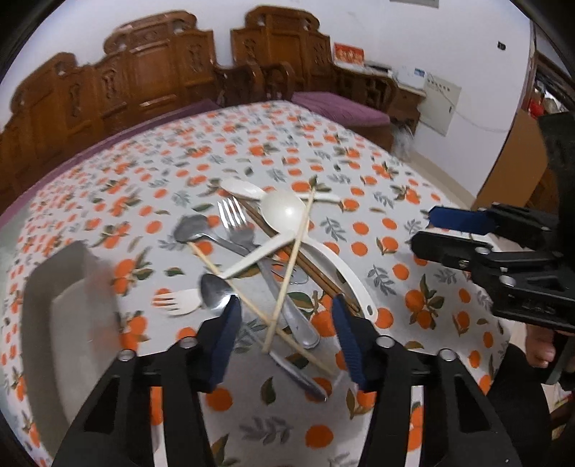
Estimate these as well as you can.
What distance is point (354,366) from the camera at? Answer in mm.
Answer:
approx. 75 millimetres
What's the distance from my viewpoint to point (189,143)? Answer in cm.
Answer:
approx. 39.0 centimetres
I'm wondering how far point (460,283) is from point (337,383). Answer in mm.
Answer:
approx. 197 millimetres
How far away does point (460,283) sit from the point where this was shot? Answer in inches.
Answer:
approx. 8.3 inches
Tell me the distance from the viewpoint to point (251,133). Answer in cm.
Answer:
approx. 42.3 centimetres
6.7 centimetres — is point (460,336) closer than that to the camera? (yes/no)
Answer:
no
